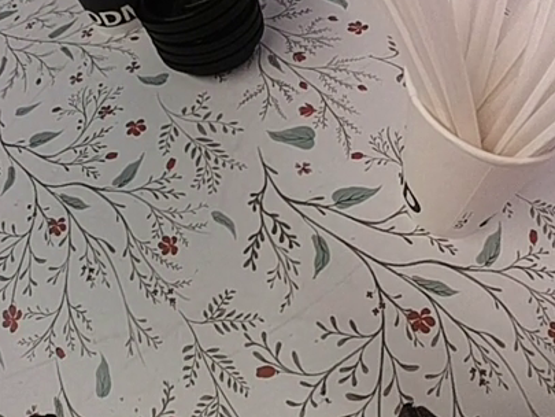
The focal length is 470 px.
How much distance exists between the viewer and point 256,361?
0.840 feet

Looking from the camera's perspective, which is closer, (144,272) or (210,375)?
(210,375)

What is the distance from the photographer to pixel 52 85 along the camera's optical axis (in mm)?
373

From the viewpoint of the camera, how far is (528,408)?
0.228 meters

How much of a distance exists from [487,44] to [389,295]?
5.90 inches

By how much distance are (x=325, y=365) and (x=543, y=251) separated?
158 mm

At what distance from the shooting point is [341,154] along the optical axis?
31.4 cm

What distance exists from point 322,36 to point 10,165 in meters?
0.280

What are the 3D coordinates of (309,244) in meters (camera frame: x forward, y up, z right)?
(0.287, -0.022, 0.019)

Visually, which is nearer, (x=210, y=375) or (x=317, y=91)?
(x=210, y=375)

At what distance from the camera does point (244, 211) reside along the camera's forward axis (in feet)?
0.986

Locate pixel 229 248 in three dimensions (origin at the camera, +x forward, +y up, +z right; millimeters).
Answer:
(289, -25, -30)

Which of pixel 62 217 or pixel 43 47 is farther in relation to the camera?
pixel 43 47

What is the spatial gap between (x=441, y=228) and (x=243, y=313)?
0.127 metres

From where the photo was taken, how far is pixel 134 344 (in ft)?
0.868

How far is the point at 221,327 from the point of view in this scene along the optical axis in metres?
0.267

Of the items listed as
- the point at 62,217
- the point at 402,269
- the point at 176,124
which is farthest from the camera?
the point at 176,124

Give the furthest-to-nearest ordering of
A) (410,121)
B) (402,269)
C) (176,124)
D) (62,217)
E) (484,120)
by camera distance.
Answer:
(176,124) > (62,217) > (402,269) > (410,121) > (484,120)

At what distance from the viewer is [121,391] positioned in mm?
251

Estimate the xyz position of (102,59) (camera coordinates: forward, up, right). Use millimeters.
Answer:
(381, 133, -154)

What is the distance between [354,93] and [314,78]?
0.109 ft

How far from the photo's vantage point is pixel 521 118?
166 mm

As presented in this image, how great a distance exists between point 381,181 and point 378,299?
0.261 feet
